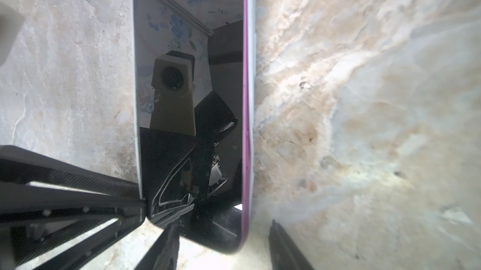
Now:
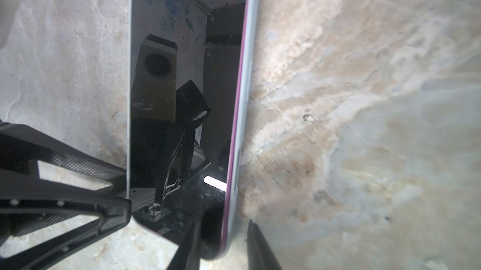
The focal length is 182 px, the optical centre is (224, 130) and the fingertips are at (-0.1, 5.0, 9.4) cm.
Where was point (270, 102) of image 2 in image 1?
[266, 76]
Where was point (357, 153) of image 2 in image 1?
[357, 111]
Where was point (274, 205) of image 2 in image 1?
[281, 179]
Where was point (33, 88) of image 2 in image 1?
[37, 103]
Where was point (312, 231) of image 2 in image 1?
[322, 200]
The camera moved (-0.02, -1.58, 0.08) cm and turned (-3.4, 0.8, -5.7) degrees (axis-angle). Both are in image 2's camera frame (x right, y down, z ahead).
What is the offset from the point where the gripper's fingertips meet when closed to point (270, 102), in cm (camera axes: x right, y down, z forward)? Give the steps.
Same point in image 1: (266, 76)
Lens distortion: small
Without the rotation = (266, 76) rotated by (3.4, -0.8, 5.7) degrees = (270, 69)
Parallax in y = 69 - 102 = -33 px
Pixels from centre = 69 - 130 = -61 px
Depth = (focal length × move down - pixels from centre × move ahead) / parallax = (182 × (-1.58) - (-61) × 0.08) / (-33) = (-287.56 - (-4.88)) / (-33) = -282.68 / (-33) = 8.6 cm
Right of the camera = (x - centre x) × depth / focal length = (270 - 224) × 8.6 / 182 = 2.2 cm
Down from the camera = (y - centre y) × depth / focal length = (102 - 130) × 8.6 / 182 = -1.3 cm
From the fingertips = (right, down, depth) - fingertips = (2.2, -1.3, 8.6) - (-0.1, 5.0, 9.4) = (2.3, -6.3, -0.8) cm
Between the fingers? no
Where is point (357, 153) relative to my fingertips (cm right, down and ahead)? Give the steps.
Same point in image 1: (357, 111)
Lens distortion: small
Without the rotation = (357, 111) rotated by (3.4, -0.8, 5.7) degrees = (356, 113)
Parallax in y = 113 - 153 = -40 px
Pixels from centre = 113 - 130 = -17 px
Depth = (focal length × move down - pixels from centre × move ahead) / parallax = (182 × (-1.58) - (-17) × 0.08) / (-40) = (-287.56 - (-1.36)) / (-40) = -286.2 / (-40) = 7.2 cm
Right of the camera = (x - centre x) × depth / focal length = (357 - 224) × 7.2 / 182 = 5.3 cm
Down from the camera = (y - centre y) × depth / focal length = (153 - 130) × 7.2 / 182 = 0.9 cm
From the fingertips = (right, down, depth) - fingertips = (5.3, 0.9, 7.2) - (-0.1, 5.0, 9.4) = (5.4, -4.1, -2.2) cm
Between the fingers? no
